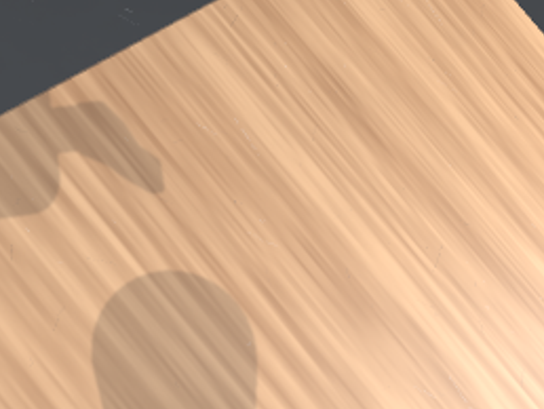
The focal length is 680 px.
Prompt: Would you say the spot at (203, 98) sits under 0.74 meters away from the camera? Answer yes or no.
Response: Yes

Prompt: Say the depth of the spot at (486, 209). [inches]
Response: 16.5 inches

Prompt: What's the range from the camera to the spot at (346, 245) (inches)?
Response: 14.5 inches

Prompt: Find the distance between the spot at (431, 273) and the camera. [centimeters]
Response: 38.5 centimeters

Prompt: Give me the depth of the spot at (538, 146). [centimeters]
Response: 46.0 centimeters

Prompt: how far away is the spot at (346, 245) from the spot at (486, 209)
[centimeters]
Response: 10.2 centimeters

